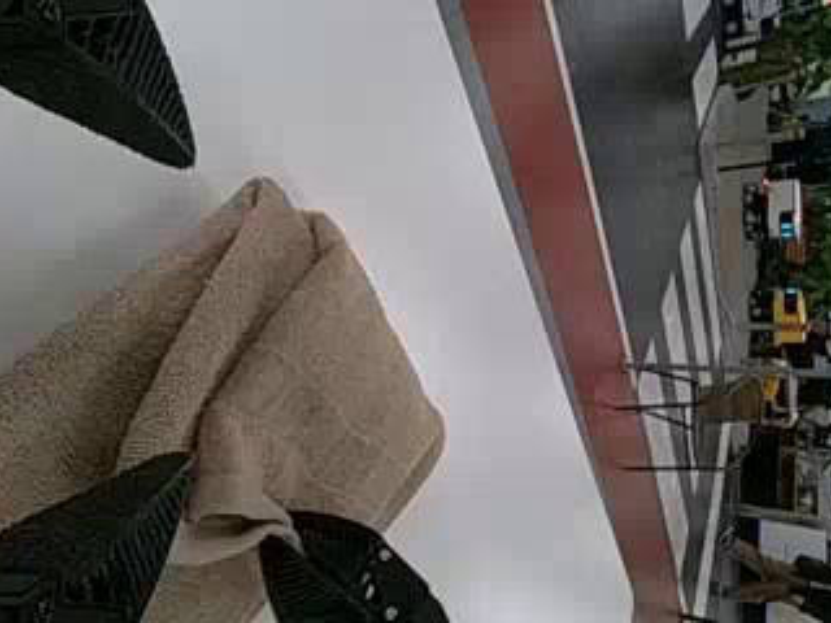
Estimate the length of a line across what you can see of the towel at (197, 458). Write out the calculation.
Physical size ≈ 12.3 cm
Edge pixels: (86, 310), (261, 542)
Size in pixels = √((261 − 86)² + (542 − 310)²) = 291 px
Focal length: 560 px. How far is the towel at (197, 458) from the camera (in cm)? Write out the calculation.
Depth = focal length × physical size ÷ size in pixels = 560 × 12.3 ÷ 291 = 23.7 cm
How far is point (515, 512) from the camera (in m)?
0.522
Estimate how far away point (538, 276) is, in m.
2.657
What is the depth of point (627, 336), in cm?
355.5
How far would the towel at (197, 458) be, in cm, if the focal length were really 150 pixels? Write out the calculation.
Depth = focal length × physical size ÷ size in pixels = 150 × 12.3 ÷ 291 = 6.3 cm
